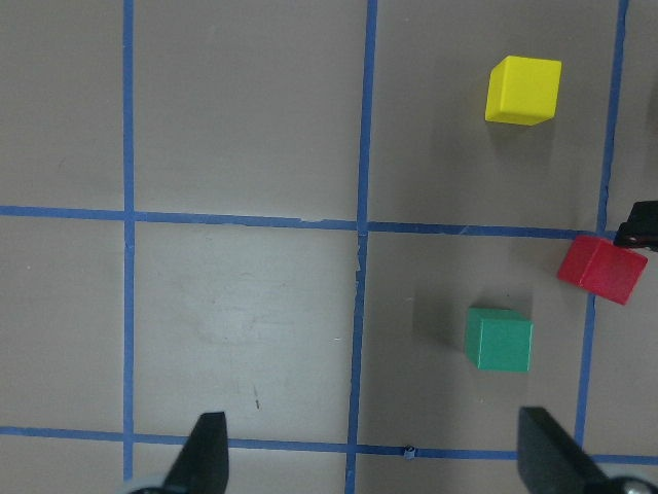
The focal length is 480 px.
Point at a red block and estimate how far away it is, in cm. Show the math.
Pixel: (597, 267)
Edge pixels: (592, 291), (612, 244)
Apparent span = √((612 − 592)² + (291 − 244)²) = 51 px
Physical span ≈ 4.7 cm
Distance = focal length × physical span ÷ apparent span = 480 × 4.7 ÷ 51 = 44.2 cm
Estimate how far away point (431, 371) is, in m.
0.502
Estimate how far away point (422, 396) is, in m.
0.505
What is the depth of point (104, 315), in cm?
50.1
